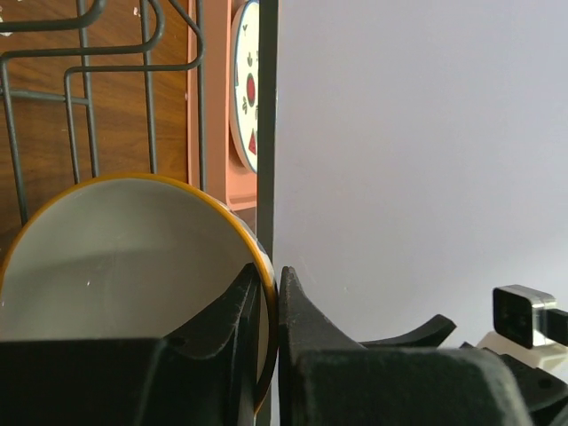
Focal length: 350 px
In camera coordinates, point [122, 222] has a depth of 0.148 m.
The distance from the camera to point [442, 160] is 0.606 m.
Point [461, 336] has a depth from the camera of 0.651 m.
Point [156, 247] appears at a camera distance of 0.155 m.
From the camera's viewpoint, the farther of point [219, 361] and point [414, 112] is point [414, 112].
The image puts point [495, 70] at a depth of 0.569 m.
